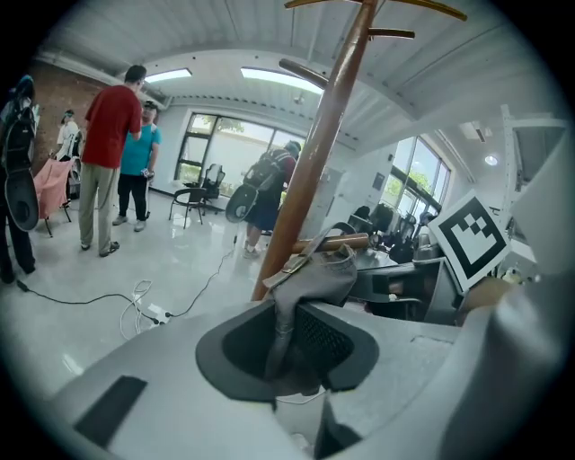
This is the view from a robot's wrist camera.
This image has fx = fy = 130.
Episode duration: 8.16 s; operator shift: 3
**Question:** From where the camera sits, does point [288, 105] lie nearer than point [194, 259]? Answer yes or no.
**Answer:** no

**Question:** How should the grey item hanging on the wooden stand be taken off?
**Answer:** Grip the fabric near where it hangs, lift it up off the wooden peg, and then pull it away without tipping the stand.

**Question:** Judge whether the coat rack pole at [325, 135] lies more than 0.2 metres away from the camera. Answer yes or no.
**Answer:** no

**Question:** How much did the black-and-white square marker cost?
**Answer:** Can't tell from the photo.

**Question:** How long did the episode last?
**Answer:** The episode lasted 8.16 s.

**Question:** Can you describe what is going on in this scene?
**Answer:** The view shows a bright indoor room with large windows, a shiny pale floor and several people standing in the background. A brown wooden stand with pegs rises in front of the gripper, with a grey fabric item hanging from it. There are also chairs, loose cables on the floor and a black-and-white square marker on the right.

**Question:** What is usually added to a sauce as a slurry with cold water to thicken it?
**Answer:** Cornstarch.

